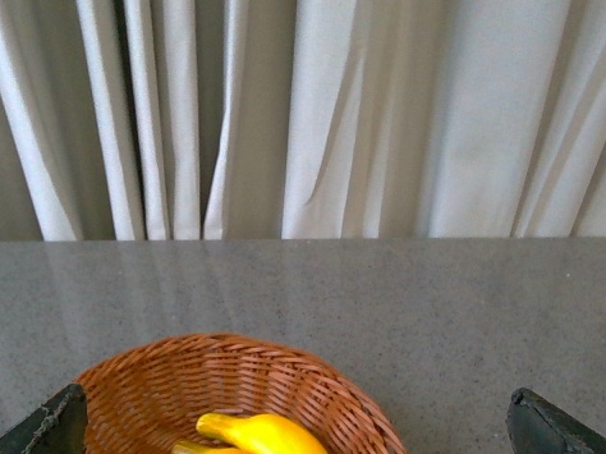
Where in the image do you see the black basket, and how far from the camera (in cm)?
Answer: There isn't a black basket in this view.
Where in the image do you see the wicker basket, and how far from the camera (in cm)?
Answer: (x=371, y=436), 31.0 cm
